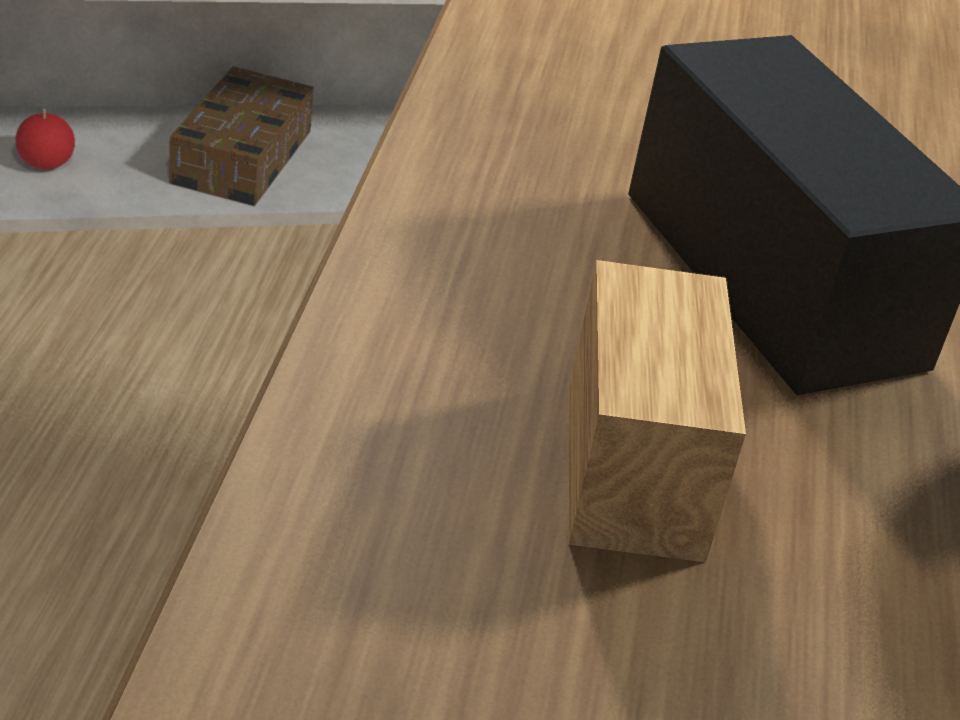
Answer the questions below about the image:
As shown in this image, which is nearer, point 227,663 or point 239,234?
point 227,663

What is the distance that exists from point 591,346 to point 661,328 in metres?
0.015

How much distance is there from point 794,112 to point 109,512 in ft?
3.398

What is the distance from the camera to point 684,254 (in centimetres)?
40.4

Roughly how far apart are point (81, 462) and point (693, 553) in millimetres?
1117

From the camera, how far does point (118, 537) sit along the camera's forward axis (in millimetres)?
1304

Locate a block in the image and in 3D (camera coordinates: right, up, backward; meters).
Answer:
[653, 413], at (0.033, -0.010, -0.301)

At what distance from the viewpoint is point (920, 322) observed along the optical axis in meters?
0.368

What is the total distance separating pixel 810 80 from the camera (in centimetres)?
39.4

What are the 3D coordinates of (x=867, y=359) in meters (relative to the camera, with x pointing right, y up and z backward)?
(0.090, 0.000, -0.369)

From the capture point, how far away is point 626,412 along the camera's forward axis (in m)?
0.300

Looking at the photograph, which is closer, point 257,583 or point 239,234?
point 257,583

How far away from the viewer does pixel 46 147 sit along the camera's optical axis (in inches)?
64.90

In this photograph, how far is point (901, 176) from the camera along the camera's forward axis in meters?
0.362

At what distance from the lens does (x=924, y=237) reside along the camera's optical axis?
1.148 feet

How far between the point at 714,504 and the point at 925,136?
0.690 feet

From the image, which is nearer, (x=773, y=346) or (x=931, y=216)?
(x=931, y=216)

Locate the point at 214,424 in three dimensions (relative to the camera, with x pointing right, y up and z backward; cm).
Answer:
(-23.7, -5.8, -142.8)
